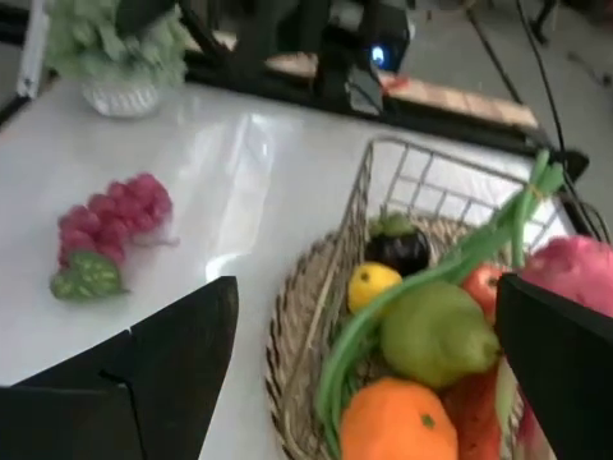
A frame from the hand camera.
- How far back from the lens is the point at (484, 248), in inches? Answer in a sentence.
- The depth is 13.2 in.
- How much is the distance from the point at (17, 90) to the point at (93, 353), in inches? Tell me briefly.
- Roughly 23.2 in in a straight line.
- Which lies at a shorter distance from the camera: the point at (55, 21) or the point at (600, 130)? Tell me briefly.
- The point at (55, 21), it seems.
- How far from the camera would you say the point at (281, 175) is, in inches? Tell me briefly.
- Around 20.0 in.
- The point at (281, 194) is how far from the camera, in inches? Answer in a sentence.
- Its depth is about 19.1 in.
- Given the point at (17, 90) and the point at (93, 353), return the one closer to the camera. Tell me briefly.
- Going with the point at (93, 353).
